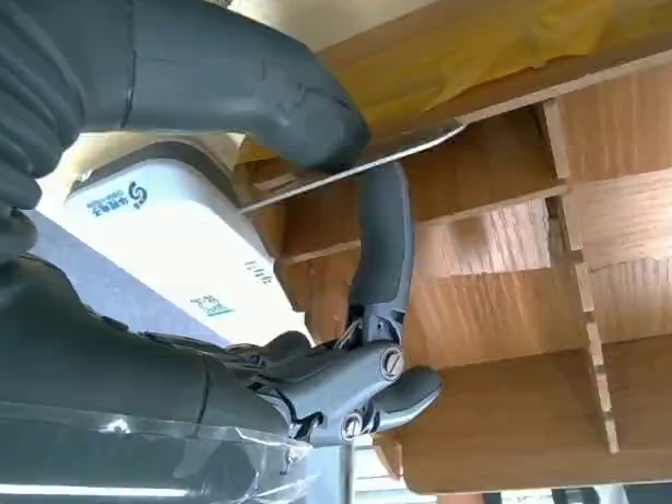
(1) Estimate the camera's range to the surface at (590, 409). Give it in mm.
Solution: 205 mm
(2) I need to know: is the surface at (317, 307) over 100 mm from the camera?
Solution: yes
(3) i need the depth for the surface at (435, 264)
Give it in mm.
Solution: 196 mm
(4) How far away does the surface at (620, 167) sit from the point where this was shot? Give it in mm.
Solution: 150 mm
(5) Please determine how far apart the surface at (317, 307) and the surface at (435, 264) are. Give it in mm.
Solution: 52 mm
